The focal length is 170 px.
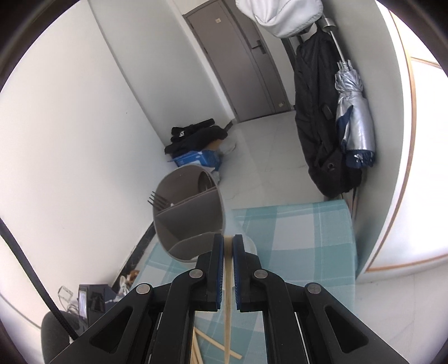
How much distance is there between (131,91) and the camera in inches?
41.41

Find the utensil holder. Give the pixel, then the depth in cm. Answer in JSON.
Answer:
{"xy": [190, 216], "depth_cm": 24.5}

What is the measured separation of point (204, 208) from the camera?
0.239m

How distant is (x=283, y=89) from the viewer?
6.454 feet

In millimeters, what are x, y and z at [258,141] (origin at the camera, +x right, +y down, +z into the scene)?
(310, -555, 1724)

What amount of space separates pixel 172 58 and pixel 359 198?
7.036 ft

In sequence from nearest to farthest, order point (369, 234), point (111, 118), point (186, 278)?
point (186, 278)
point (369, 234)
point (111, 118)

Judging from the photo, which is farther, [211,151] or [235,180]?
[211,151]

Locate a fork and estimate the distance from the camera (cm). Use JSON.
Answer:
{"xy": [158, 200], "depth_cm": 25.4}

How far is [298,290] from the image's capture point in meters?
0.070

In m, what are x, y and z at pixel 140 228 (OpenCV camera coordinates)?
(-0.650, 0.254, 1.133)

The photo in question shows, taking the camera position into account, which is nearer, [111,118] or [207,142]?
[111,118]

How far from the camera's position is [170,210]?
0.243 m

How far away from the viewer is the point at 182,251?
222 millimetres

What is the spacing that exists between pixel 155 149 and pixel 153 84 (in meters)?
0.661

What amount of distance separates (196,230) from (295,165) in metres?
1.074

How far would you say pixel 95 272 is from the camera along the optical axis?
0.772 metres

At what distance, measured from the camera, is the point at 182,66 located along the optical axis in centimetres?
159.6

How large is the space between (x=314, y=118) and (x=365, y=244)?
372 mm
